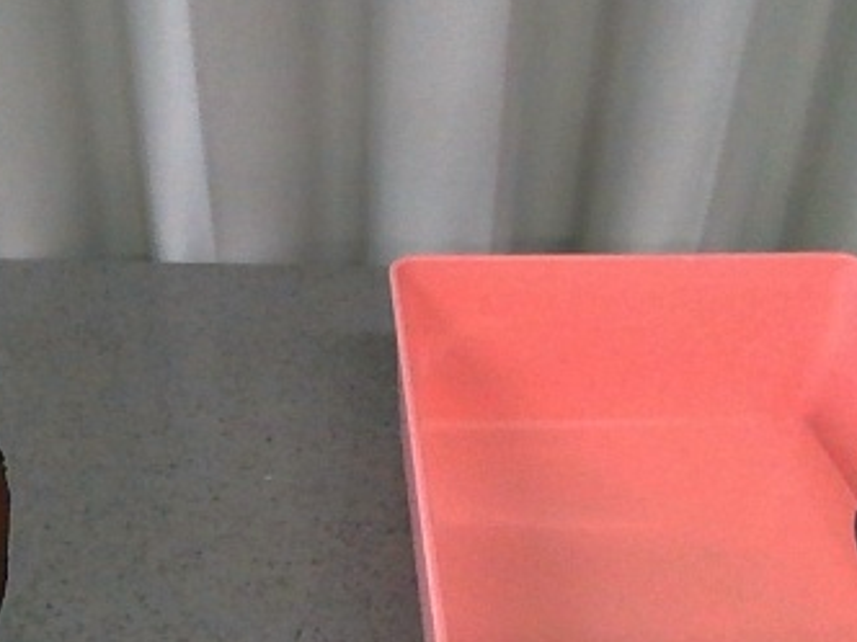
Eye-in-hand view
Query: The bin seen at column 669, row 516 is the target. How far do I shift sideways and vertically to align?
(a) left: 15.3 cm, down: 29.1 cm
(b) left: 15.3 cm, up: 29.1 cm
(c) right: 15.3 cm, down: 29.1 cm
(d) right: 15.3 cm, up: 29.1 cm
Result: (c)
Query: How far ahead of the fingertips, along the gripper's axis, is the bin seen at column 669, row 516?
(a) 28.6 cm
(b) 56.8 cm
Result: (a)
